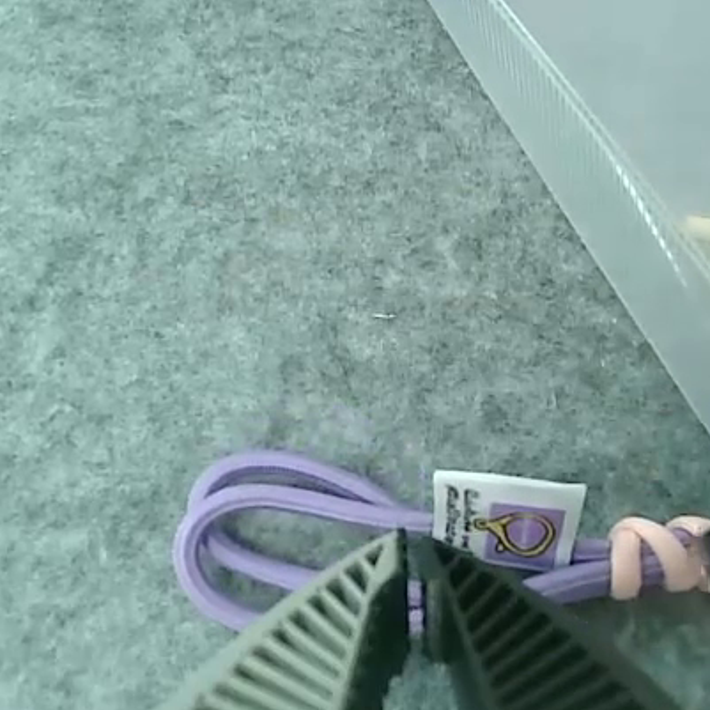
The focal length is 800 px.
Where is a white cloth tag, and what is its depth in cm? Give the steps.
Location: (519, 521)
Opposite edges: (435, 512), (578, 529)
Size in pixels = √((578 - 435)² + (529 - 512)²) = 144 px
Actual size ≈ 2.7 cm
Distance = focal length · actual size / size in pixels = 800 · 2.7 / 144 = 15.0 cm
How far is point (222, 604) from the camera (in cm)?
16.2
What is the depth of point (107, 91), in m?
0.21
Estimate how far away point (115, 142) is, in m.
0.21
